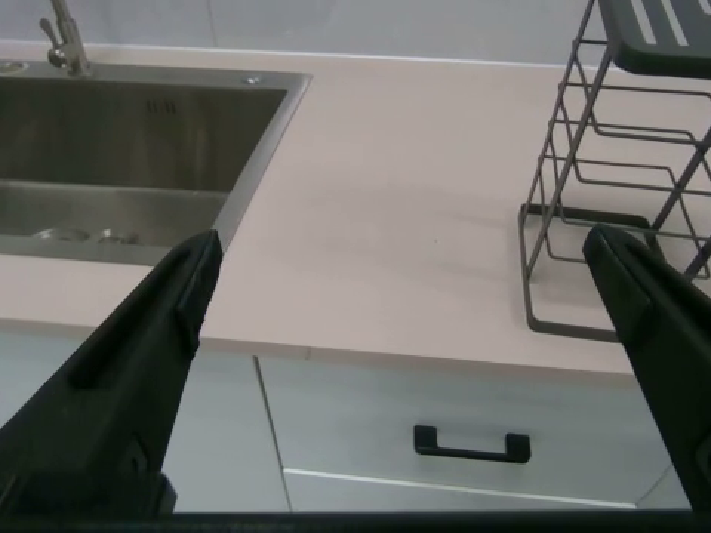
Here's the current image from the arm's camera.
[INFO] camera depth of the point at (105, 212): 0.703m
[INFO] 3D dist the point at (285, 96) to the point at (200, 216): 0.210m
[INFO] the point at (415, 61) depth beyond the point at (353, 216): 0.309m
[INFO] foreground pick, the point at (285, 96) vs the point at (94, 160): the point at (285, 96)
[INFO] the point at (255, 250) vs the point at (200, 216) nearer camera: the point at (255, 250)
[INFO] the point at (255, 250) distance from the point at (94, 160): 0.477m
